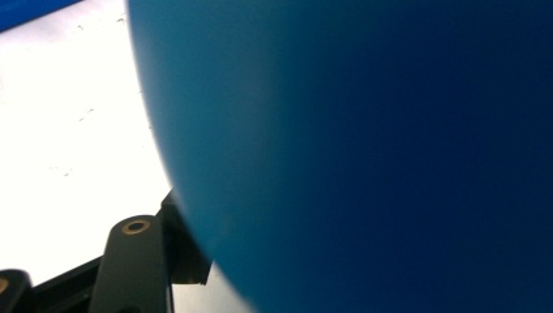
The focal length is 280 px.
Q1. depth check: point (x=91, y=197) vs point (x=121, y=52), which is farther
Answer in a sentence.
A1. Depth comparison of point (x=91, y=197) and point (x=121, y=52): the farther is point (x=121, y=52).

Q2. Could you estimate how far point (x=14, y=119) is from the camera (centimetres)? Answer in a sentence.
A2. The camera sees point (x=14, y=119) at a depth of 22.6 cm.

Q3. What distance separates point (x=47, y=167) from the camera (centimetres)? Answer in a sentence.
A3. The depth at point (x=47, y=167) is 19.9 cm.

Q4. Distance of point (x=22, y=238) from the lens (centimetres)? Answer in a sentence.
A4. Point (x=22, y=238) lies at roughly 16.8 cm from the camera.

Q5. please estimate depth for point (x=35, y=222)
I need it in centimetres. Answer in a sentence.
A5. The depth at point (x=35, y=222) is 17.4 cm.

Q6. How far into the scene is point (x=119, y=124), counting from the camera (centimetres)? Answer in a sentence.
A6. Measured from the camera, point (x=119, y=124) is 22.2 cm away.

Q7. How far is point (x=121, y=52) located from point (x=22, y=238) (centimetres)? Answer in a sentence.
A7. Taking depth into account, point (x=121, y=52) and point (x=22, y=238) are 18.9 cm apart.

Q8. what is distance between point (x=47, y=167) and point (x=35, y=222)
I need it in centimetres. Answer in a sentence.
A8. Between point (x=47, y=167) and point (x=35, y=222), the distance is 4.3 cm.

